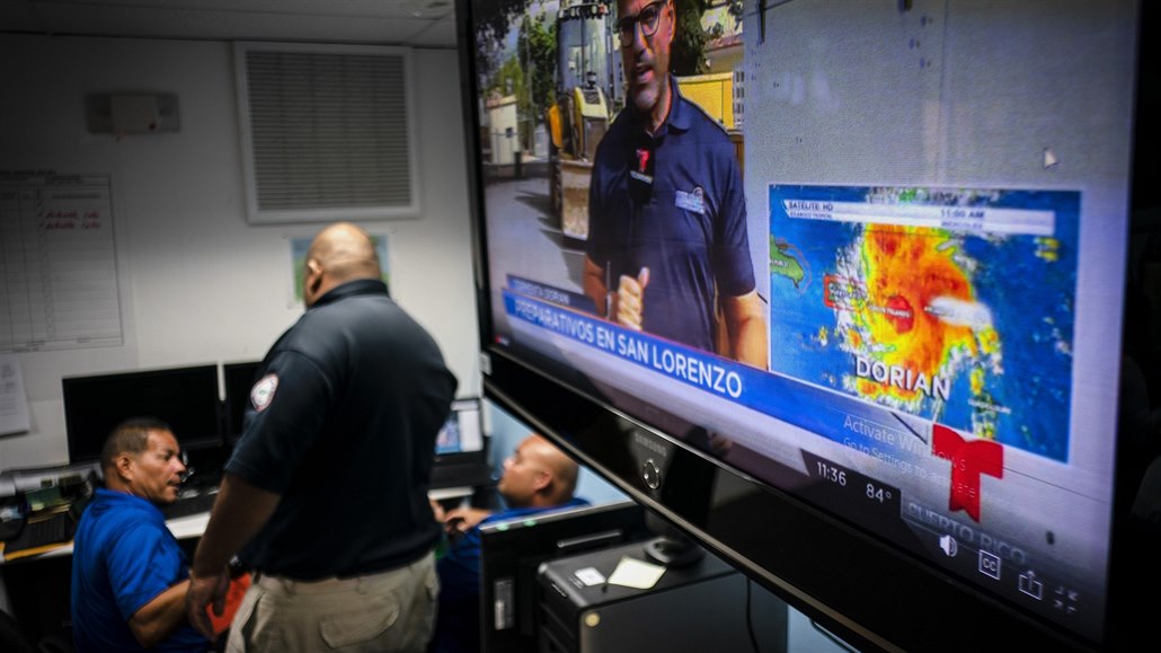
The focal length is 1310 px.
Estimate how far from the lens the bald standing man at x=333, y=473 is. I need it in m.
=> 3.11 meters
Estimate how far from the lens the computer monitor at x=533, y=549 is. I need it in m.
=> 2.62 meters
Estimate how far from the lens the black computer tower is. I need it in m.
=> 2.16 meters
Estimate how far from the lens the point at x=1126, y=389 is. I need it in m.
=> 1.24 meters
Estimate how far from the lens the point at x=1064, y=547 is. I need it in m.
=> 1.32 meters
